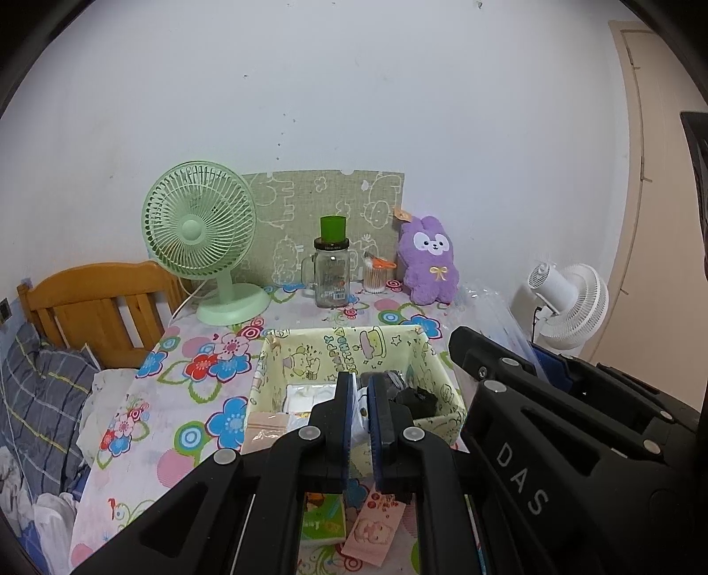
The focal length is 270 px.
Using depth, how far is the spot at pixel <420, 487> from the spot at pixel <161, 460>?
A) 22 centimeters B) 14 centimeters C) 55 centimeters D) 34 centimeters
D
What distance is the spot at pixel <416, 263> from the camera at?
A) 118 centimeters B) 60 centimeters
B
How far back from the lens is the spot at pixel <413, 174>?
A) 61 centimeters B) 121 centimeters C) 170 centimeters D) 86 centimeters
A
